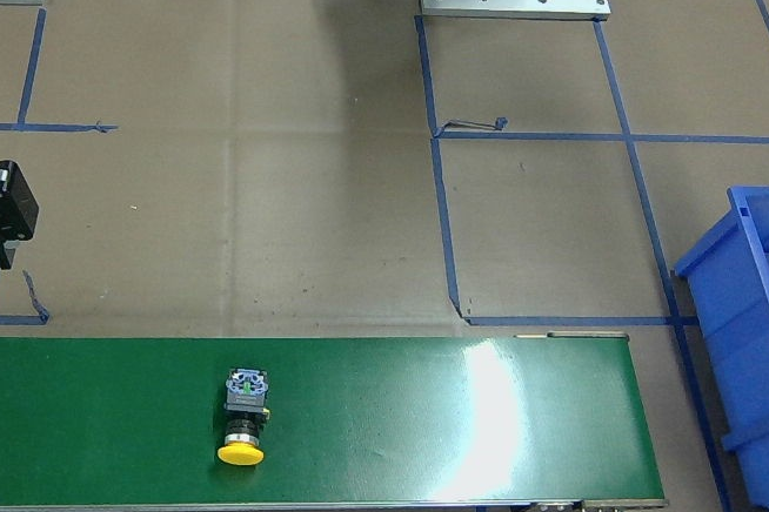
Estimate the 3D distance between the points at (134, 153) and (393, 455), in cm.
45.0
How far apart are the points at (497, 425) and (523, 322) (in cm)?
16.0
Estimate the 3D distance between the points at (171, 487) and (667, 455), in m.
0.482
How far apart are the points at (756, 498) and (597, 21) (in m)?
0.606
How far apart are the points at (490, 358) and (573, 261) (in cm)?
20.0
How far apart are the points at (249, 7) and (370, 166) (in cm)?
28.4
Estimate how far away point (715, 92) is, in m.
1.039
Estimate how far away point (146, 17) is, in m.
1.049
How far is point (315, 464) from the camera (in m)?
0.719
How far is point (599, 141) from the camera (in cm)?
99.0
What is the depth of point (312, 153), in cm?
96.0
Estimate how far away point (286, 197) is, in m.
0.933
